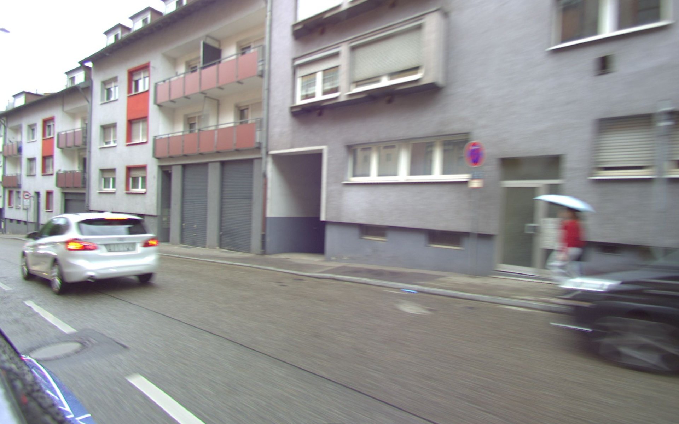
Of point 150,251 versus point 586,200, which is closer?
point 586,200

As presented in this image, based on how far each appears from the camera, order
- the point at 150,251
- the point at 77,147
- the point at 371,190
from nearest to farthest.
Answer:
1. the point at 150,251
2. the point at 371,190
3. the point at 77,147

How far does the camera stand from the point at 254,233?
1418 centimetres

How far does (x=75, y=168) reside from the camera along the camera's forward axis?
1050 inches

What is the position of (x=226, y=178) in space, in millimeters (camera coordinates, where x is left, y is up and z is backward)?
(4782, 1392, -15648)

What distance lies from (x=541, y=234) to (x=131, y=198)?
815 inches

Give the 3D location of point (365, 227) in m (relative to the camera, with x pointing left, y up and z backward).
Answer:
(-0.98, -0.50, -11.07)

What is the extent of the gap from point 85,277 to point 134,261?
0.77 metres

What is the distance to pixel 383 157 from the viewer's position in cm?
1100

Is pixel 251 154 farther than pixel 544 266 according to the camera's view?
Yes

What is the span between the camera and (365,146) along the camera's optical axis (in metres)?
11.1

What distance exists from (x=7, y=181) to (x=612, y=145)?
43.4m

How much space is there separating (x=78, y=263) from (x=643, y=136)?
10581mm

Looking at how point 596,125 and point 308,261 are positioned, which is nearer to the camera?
point 596,125

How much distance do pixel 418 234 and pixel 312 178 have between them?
6940 millimetres

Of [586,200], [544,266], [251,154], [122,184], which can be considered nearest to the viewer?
[586,200]

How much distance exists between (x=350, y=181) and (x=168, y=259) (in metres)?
5.82

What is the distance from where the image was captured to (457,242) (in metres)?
9.19

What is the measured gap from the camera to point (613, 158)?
7088 millimetres

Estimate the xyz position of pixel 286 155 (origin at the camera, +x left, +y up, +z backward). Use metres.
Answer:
(1.91, 2.16, -14.13)

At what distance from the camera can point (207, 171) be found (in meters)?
16.6

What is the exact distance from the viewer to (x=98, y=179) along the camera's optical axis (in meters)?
22.8

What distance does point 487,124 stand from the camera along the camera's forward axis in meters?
8.41
